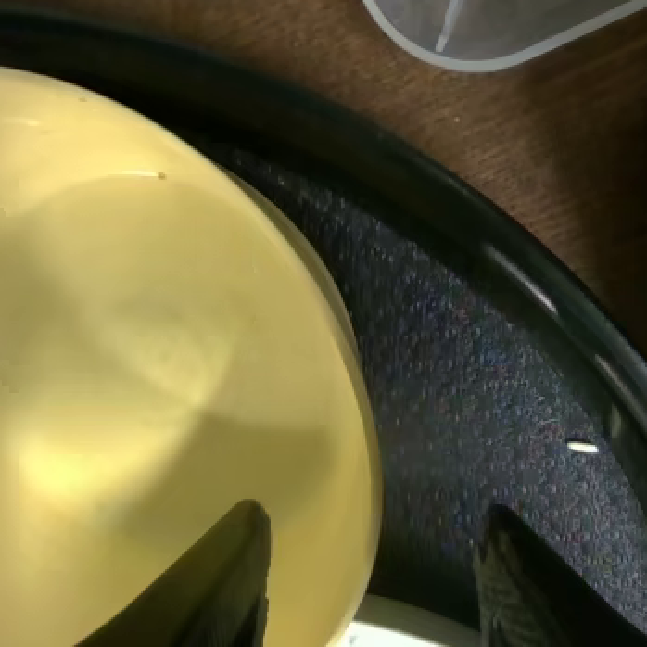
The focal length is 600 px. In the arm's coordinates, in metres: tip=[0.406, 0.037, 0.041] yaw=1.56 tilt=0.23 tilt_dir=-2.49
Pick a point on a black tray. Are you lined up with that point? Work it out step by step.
Black tray: pixel (505, 369)
Spot straight below the gripper: (397, 417)
Error right in the picture ≈ 0.024 m
Error up in the picture ≈ 0.013 m
Picture right, in the arm's axes = (cos(yaw), sin(yaw)) = (cos(1.56), sin(1.56)) = (0.011, 1.000)
Picture up, in the arm's axes = (-sin(yaw), cos(yaw)) = (-1.000, 0.011)
Move = error right * picture right + error up * picture up = 0.024 * (0.011, 1.000) + 0.013 * (-1.000, 0.011) = (-0.013, 0.024) m
Goal = tip + move = (0.406, 0.037) + (-0.013, 0.024) = (0.393, 0.061) m
Length of the move = sqrt((-0.013)^2 + 0.024^2) = 0.027 m
Lined up (within 0.02 m)? 0.027 >= 0.02, so no
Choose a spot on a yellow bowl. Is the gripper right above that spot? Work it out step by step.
Yellow bowl: pixel (71, 377)
Spot straight below the gripper: (397, 417)
Error right in the picture ≈ -0.077 m
Error up in the picture ≈ 0.006 m
Picture right, in the arm's axes = (cos(yaw), sin(yaw)) = (cos(1.56), sin(1.56)) = (0.011, 1.000)
Picture up, in the arm's axes = (-sin(yaw), cos(yaw)) = (-1.000, 0.011)
Move = error right * picture right + error up * picture up = -0.077 * (0.011, 1.000) + 0.006 * (-1.000, 0.011) = (-0.007, -0.077) m
Goal = tip + move = (0.406, 0.037) + (-0.007, -0.077) = (0.399, -0.040) m
Length of the move = sqrt((-0.007)^2 + (-0.077)^2) = 0.077 m
Lined up (within 0.02 m)? 0.077 >= 0.02, so no
